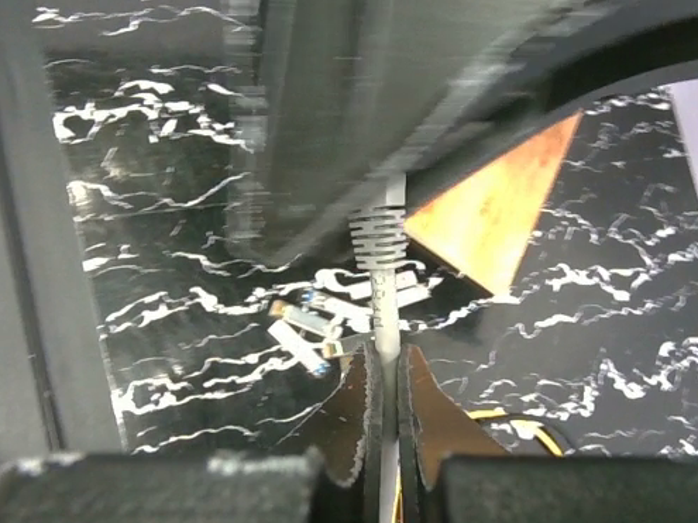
what's the side-to-side gap from the fingers to the wooden board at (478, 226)
(in centimetres) Return JSON. Use signs: + is right.
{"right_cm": 8.2}
How much reach is still needed along the approach axis to get level with the wooden board? (in centimetres) Return JSON.
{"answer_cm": 31.1}
